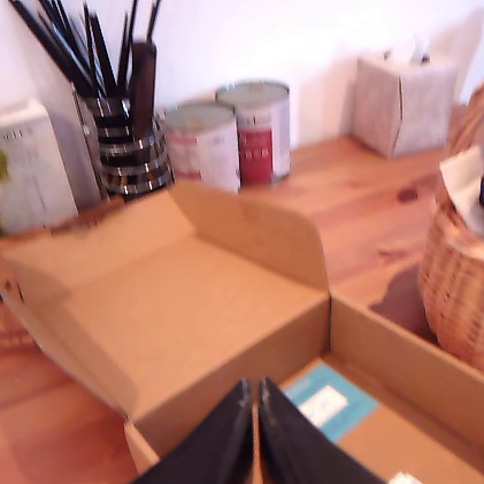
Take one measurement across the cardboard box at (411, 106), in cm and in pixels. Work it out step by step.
Actual span ≈ 14.1 cm
Edges: (354, 103), (451, 109)
Apparent span = sqrt((451 - 354)^2 + (109 - 103)^2) = 97 px
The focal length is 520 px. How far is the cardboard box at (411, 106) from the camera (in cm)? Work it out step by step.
Distance from the camera = focal length * actual span / apparent span = 520 * 14.1 / 97 = 75.6 cm
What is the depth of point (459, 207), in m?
0.390
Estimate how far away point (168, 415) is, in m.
0.358
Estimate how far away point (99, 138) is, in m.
0.603
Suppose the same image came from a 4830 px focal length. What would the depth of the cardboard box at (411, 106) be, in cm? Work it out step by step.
Distance from the camera = focal length * actual span / apparent span = 4830 * 14.1 / 97 = 702.1 cm
